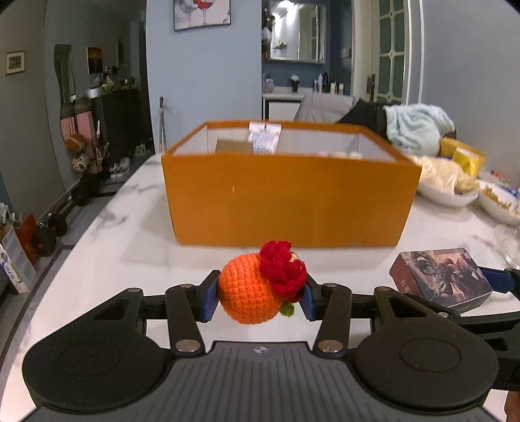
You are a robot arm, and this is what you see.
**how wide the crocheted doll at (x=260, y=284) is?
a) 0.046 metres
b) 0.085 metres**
a) 0.046 metres

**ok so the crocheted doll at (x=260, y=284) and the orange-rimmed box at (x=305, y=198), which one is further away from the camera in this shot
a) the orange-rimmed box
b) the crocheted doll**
a) the orange-rimmed box

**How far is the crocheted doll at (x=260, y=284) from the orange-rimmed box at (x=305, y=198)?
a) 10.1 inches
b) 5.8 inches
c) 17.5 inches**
b) 5.8 inches

